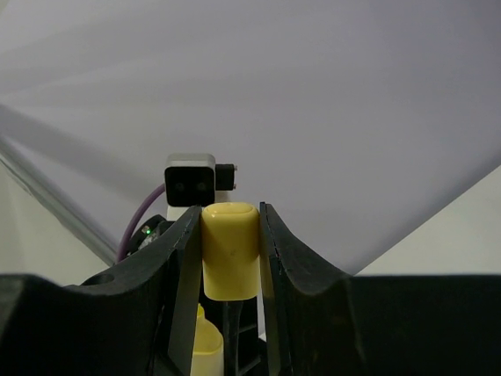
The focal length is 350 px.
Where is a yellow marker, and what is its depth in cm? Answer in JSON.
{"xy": [229, 224], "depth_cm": 12.6}
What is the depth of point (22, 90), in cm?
78.4
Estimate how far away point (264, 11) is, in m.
0.653
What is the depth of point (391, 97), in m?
0.654
